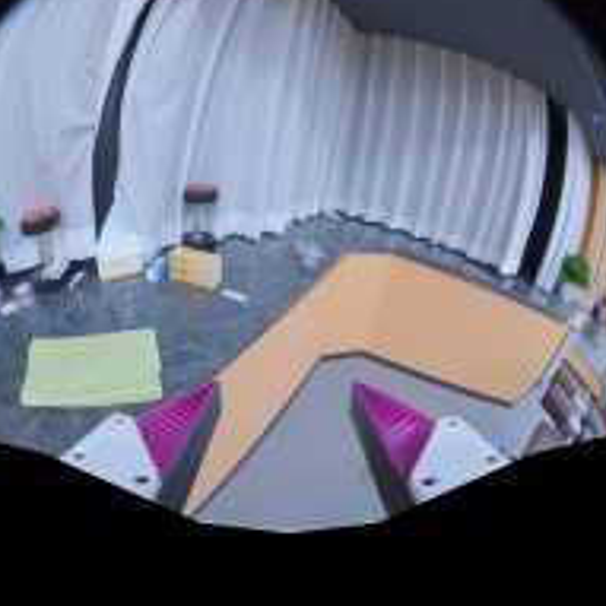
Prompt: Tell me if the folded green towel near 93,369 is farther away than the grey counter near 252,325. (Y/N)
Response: N

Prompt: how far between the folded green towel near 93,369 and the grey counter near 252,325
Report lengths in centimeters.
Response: ~43.5 cm

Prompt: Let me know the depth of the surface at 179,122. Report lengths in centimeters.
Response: ~70.9 cm

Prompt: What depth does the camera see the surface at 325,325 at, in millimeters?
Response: ~1590 mm

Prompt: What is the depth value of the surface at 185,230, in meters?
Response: ~1.062 m

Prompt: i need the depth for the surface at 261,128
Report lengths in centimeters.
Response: ~99.9 cm

